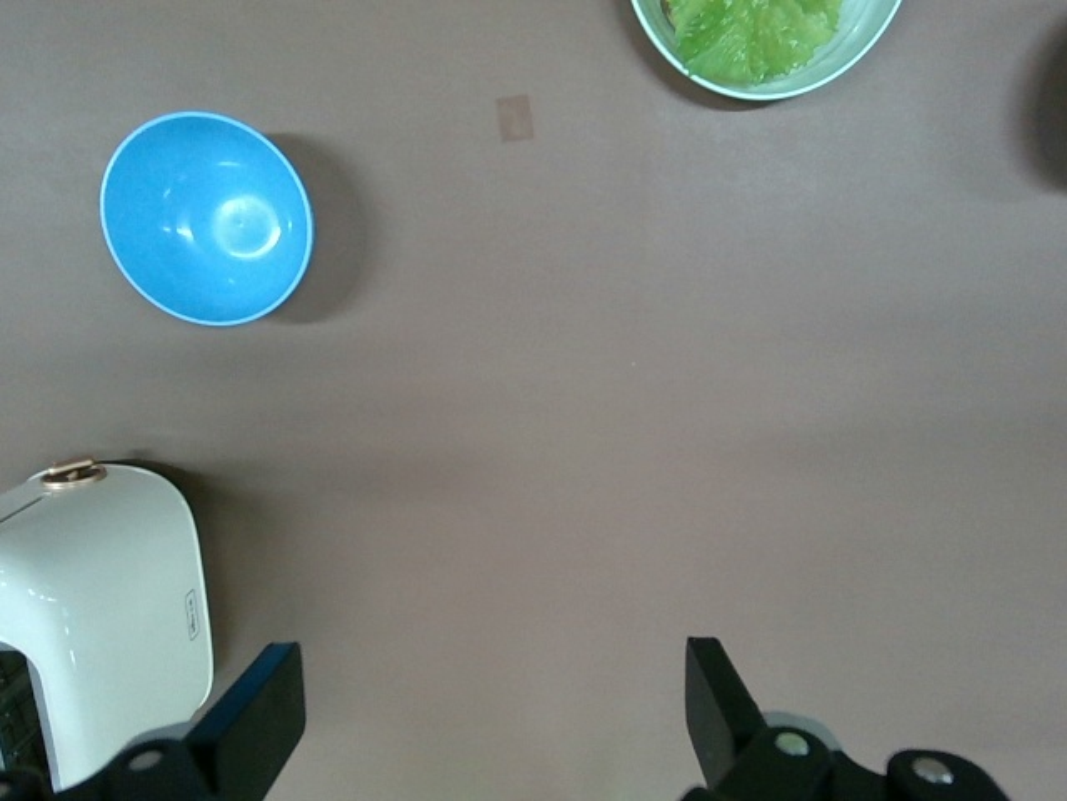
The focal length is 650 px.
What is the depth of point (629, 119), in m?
0.463
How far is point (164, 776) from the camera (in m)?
0.098
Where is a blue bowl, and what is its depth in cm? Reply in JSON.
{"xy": [205, 219], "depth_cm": 46.1}
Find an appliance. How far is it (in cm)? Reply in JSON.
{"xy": [100, 619], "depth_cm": 39.7}
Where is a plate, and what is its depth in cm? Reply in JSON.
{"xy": [759, 90], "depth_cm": 44.7}
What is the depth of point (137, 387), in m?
0.500
